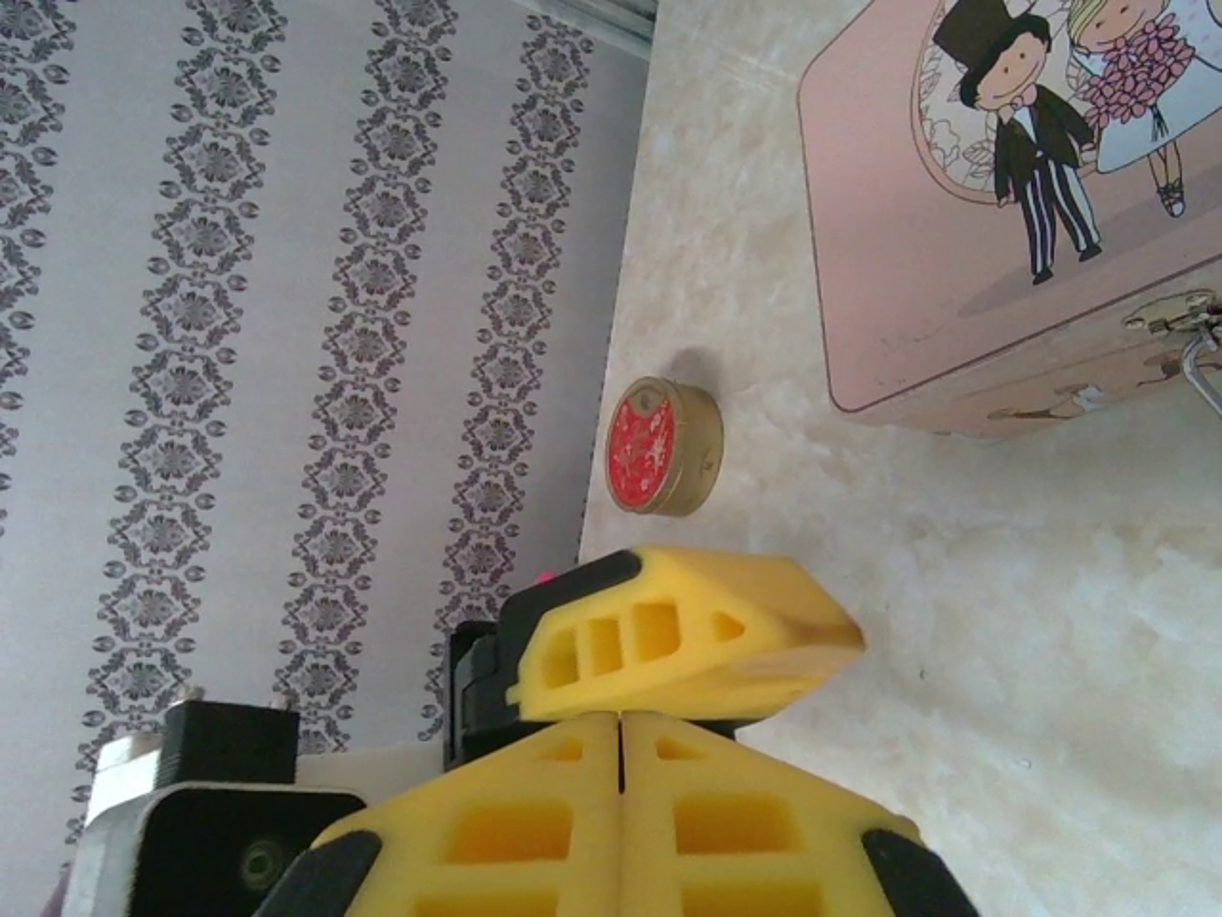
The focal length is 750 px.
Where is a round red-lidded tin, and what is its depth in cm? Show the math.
Position in the image: (663, 438)
Edges: (658, 513), (671, 383)
Size in the image = sqrt((671 - 658)^2 + (513 - 383)^2) = 131 px
Real size ≈ 8.9 cm
Depth = focal length * real size / size in the image = 750 * 8.9 / 131 = 51.0 cm
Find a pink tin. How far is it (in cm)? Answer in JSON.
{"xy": [1016, 161], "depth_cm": 24.7}
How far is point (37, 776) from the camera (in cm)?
56.6
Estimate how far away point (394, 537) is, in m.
0.681
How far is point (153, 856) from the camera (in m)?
0.117
